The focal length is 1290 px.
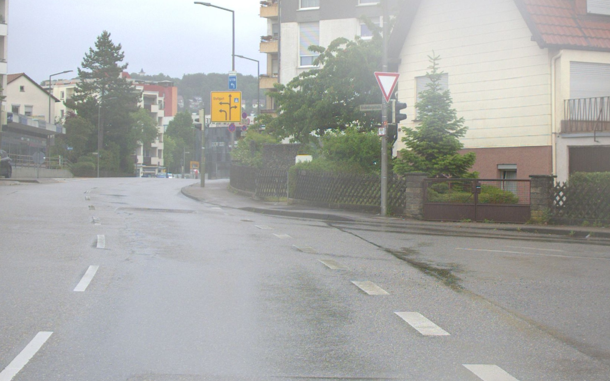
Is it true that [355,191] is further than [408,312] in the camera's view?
Yes

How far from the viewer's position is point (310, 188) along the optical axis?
117 feet

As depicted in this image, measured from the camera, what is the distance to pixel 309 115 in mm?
41679

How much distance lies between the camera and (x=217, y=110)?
62384 millimetres

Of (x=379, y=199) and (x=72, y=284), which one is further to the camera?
(x=379, y=199)

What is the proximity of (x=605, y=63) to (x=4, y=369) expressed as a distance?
26300mm

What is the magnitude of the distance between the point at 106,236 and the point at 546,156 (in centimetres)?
1476

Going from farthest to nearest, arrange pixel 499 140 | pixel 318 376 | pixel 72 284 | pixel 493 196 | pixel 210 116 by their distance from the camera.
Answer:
pixel 210 116, pixel 499 140, pixel 493 196, pixel 72 284, pixel 318 376

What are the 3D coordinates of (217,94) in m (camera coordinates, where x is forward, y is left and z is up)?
(62.41, 4.22, 4.62)

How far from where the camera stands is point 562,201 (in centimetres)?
2870

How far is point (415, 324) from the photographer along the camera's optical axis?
11.8 metres

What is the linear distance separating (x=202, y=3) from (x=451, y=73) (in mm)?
31260

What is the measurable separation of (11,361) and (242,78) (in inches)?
2109

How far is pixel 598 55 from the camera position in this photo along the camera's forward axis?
3282 centimetres

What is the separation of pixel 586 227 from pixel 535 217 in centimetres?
144

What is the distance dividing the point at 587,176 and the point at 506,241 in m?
6.36

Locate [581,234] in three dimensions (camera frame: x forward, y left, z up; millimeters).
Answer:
(26271, -5623, -880)

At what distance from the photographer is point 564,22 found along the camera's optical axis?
3290 cm

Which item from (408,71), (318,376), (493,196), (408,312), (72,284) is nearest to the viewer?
(318,376)

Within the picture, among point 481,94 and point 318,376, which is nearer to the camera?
point 318,376

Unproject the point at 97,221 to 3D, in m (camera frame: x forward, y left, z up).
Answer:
(26.20, 4.21, -0.62)

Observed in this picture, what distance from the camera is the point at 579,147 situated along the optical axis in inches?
1274

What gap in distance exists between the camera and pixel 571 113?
32.5 metres
